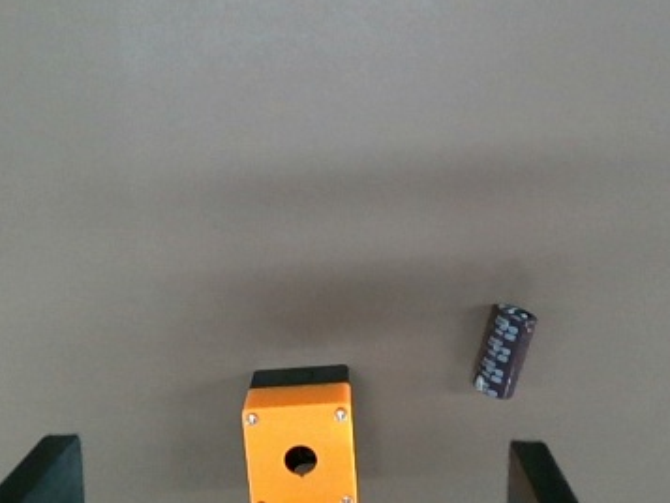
Q1. What's the range from the camera to the orange box at x=299, y=442?
A) 25.8cm
B) 93.9cm
C) 49.2cm
A1. C

Q2. How far does the camera sit from the spot at pixel x=295, y=213?
A) 24.1cm
B) 51.5cm
A2. B

Q3. What is the true 3D distance from the orange box at x=299, y=442 to the spot at pixel x=109, y=17?
A) 46.7cm
B) 31.0cm
A3. B

Q4. Let me know whether the spot at pixel x=451, y=175 is farther from the camera than 100cm.
A) No
B) Yes
A4. A

Q5. Estimate depth: the spot at pixel x=458, y=6.
A) 47.6cm
B) 99.2cm
C) 206.7cm
D) 22.8cm
A5. A

